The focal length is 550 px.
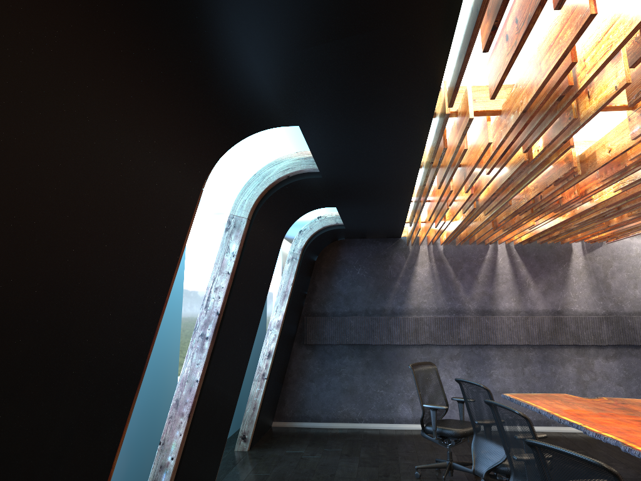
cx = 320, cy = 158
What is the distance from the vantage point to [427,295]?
30.6 feet

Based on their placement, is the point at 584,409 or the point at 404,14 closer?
the point at 404,14

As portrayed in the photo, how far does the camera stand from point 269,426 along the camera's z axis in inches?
347

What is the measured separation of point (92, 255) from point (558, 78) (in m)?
2.33

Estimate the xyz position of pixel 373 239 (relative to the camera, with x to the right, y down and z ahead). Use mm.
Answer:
(933, 1436, 9686)

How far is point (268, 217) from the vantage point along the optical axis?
5464mm

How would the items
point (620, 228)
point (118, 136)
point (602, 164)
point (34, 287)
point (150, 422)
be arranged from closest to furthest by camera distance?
point (34, 287) → point (118, 136) → point (602, 164) → point (150, 422) → point (620, 228)

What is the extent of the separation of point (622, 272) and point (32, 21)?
31.9ft

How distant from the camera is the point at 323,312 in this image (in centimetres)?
945

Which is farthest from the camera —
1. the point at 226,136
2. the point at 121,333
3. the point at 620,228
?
the point at 620,228

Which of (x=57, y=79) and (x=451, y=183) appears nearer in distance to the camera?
(x=57, y=79)

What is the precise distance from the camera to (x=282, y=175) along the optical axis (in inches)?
197

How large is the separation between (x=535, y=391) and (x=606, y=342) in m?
1.40

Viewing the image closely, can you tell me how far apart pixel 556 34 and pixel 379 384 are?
25.8ft

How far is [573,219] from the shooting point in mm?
6849

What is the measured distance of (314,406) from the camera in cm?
907

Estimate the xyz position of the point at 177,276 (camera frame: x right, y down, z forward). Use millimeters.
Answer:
(-1668, 1380, 6402)

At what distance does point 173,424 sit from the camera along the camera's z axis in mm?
4549

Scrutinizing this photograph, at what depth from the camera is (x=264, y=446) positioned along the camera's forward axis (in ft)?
25.3

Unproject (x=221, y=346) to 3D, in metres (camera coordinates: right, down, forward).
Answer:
(-0.89, 1.70, 4.96)

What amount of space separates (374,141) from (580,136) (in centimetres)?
280

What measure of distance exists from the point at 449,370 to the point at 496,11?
8.14 metres

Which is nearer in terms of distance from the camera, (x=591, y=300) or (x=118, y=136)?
(x=118, y=136)
